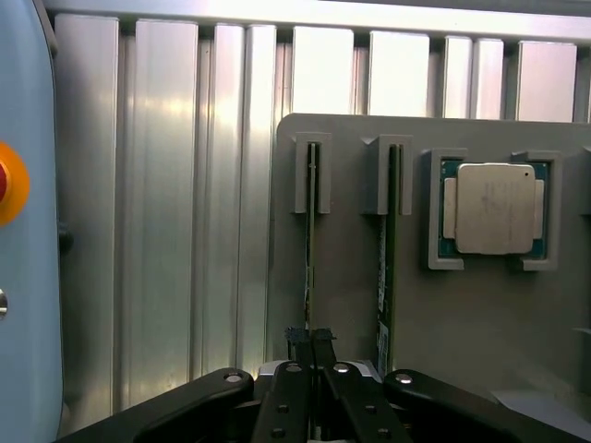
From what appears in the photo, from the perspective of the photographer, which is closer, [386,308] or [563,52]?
[386,308]

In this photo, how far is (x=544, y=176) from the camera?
174mm

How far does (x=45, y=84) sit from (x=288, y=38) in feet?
0.38

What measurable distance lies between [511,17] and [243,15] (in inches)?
5.55

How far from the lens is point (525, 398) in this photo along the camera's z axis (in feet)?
0.61

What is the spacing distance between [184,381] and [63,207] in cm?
11.0

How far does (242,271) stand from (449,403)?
122mm

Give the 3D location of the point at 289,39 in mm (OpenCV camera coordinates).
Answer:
(-3, -97, 189)

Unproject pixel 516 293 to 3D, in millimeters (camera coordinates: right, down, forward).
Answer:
(115, 35, 187)

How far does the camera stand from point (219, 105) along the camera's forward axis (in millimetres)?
186

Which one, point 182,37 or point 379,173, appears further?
point 182,37

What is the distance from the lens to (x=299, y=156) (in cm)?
16.1

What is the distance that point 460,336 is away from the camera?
0.19 meters

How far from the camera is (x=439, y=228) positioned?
17.4 centimetres

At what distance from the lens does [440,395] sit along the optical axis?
9.1 cm

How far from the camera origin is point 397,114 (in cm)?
18.8

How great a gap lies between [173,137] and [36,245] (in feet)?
0.26

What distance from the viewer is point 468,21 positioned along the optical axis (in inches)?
7.44

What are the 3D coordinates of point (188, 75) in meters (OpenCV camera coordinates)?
(-0.054, -0.077, 0.185)

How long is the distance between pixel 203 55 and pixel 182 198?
0.07 m
